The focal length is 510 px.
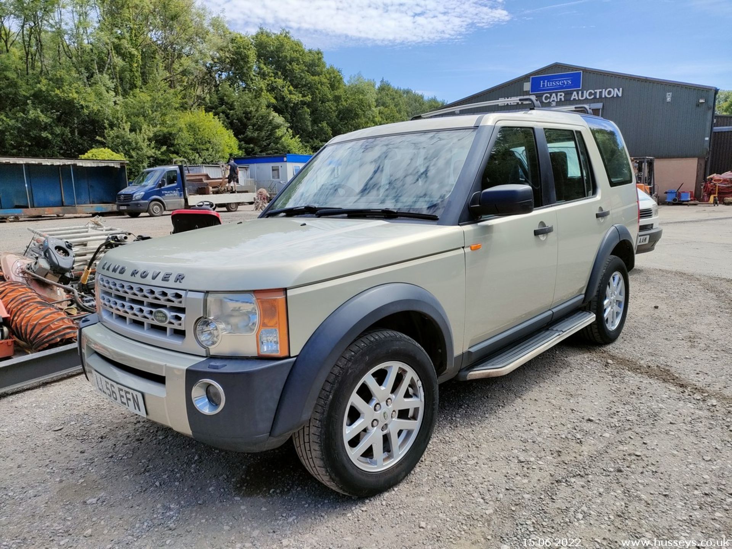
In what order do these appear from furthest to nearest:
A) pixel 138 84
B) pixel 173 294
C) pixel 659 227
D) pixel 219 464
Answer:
pixel 138 84 > pixel 659 227 > pixel 219 464 > pixel 173 294

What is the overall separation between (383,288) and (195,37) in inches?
2205

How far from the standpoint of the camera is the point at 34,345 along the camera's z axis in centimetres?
447

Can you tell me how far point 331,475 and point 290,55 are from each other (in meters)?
65.6

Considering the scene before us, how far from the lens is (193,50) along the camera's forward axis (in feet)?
165

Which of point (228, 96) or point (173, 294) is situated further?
point (228, 96)

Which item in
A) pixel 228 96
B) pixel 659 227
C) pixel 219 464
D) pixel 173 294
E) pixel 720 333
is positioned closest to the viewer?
pixel 173 294

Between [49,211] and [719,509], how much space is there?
81.0ft

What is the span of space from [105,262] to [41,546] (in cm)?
139

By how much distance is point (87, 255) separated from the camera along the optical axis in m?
6.78

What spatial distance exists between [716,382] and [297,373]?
3418mm

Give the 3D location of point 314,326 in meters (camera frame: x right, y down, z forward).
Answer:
(-0.23, 0.23, 2.26)

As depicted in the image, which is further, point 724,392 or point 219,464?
point 724,392

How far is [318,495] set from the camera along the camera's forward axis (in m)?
2.62

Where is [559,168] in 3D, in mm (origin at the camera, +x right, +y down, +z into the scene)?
(1484, -814, 3902)

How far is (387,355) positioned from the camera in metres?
2.49

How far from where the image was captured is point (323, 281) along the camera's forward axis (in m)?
2.28

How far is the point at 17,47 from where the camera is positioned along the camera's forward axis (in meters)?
39.2

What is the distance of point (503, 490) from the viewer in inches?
104

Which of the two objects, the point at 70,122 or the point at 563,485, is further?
the point at 70,122

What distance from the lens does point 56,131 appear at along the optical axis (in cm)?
3253

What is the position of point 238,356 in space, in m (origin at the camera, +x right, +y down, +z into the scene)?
(-0.54, 0.35, 2.18)

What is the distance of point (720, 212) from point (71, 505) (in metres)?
24.1
